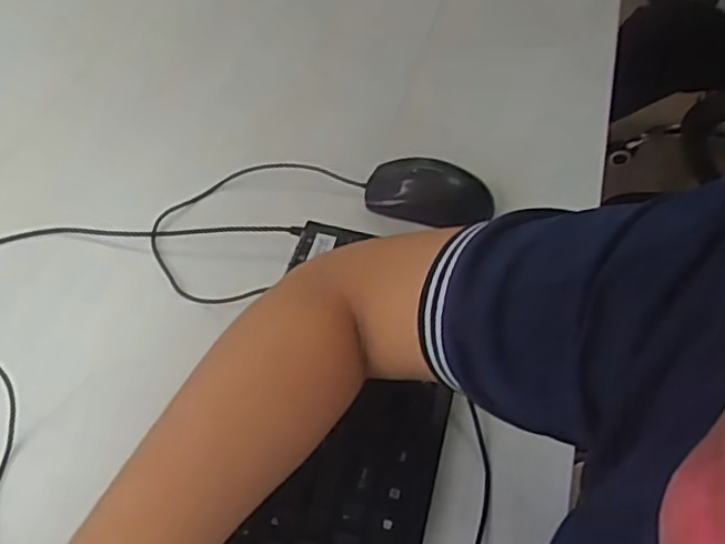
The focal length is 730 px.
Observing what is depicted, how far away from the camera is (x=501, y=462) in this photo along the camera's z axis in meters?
0.445

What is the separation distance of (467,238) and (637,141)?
4.635 feet

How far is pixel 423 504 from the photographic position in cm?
41.8

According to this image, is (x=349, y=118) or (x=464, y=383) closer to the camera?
(x=464, y=383)

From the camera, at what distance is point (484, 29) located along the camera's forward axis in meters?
0.946

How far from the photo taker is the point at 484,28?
0.944 meters

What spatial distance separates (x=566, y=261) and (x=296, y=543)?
214 mm

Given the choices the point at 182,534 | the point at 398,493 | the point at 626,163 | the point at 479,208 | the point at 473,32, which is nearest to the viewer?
the point at 182,534

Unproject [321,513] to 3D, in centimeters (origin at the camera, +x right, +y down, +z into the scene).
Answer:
(-2.3, 13.6, 41.0)

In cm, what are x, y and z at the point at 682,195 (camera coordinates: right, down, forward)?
(13.5, -3.2, 30.8)

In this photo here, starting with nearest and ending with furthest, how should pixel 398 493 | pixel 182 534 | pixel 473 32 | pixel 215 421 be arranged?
pixel 182 534
pixel 215 421
pixel 398 493
pixel 473 32

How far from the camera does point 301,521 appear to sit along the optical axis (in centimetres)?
40.7

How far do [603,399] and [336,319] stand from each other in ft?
0.476

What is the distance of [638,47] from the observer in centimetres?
121.0

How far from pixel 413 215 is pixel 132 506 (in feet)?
1.121

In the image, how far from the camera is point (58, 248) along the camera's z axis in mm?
563

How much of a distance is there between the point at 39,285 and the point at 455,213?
0.322m

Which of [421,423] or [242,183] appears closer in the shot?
[421,423]

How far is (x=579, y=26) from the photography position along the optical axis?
97.0 cm

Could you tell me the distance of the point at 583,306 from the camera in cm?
30.1

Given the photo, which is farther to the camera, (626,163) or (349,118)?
(626,163)

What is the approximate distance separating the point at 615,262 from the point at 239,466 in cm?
19.3

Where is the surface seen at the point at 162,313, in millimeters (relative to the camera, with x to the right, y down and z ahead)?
(-144, 30, 525)
